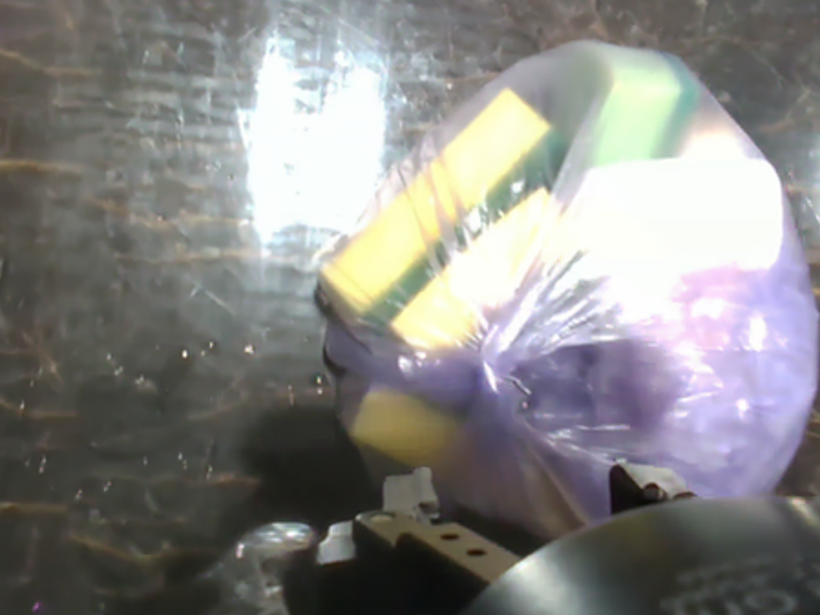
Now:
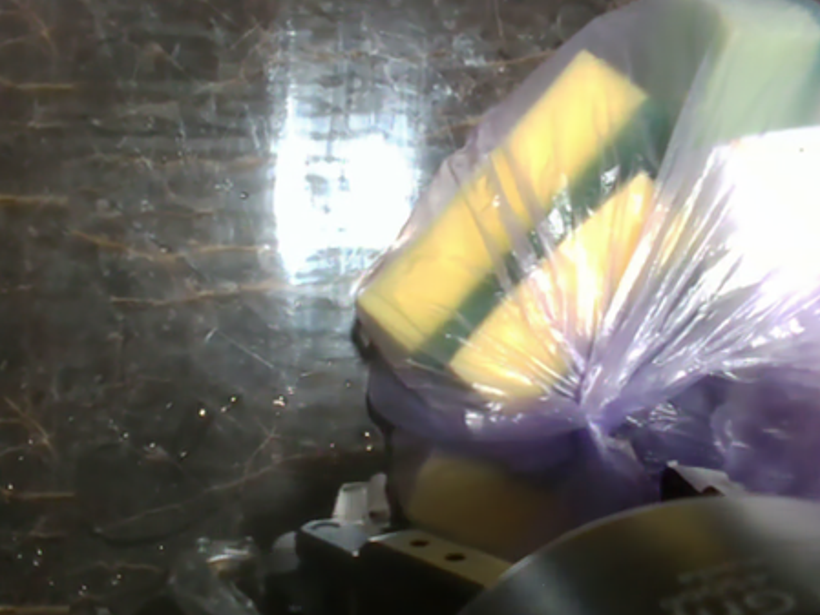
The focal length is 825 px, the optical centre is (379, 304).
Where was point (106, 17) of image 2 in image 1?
[122, 17]
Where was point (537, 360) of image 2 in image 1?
[455, 322]
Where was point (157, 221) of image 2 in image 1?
[156, 193]
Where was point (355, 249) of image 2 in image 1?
[318, 227]
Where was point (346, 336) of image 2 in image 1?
[307, 299]
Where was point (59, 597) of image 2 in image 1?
[58, 497]
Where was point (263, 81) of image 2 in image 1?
[252, 80]
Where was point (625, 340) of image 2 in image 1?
[517, 308]
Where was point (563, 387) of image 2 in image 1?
[471, 342]
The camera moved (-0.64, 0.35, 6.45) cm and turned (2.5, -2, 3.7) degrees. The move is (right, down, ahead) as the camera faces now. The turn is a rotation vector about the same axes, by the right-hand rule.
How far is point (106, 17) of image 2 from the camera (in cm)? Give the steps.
In image 1: (122, 17)
Lens distortion: small
Without the rotation = (122, 17) rotated by (-2.5, 2, -3.7) degrees = (140, 75)
Parallax in y = 75 - 17 = 58 px
Pixels from centre = 75 - 304 = -229 px
Depth = (focal length · move down - pixels from centre · move ahead) / parallax = (825 · 0.35 - (-229) · 6.45) / 58 = (288.75 - (-1477.05)) / 58 = 1765.8 / 58 = 30.4 cm
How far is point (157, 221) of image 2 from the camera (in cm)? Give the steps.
In image 1: (156, 193)
Lens distortion: small
Without the rotation = (156, 193) rotated by (-2.5, 2, -3.7) degrees = (182, 244)
Parallax in x = 182 - 157 = 25 px
Pixels from centre = 182 - 379 = -197 px
Depth = (focal length · move right - pixels from centre · move ahead) / parallax = (825 · (-0.64) - (-197) · 6.45) / 25 = (-528 - (-1270.65)) / 25 = 742.65 / 25 = 29.7 cm
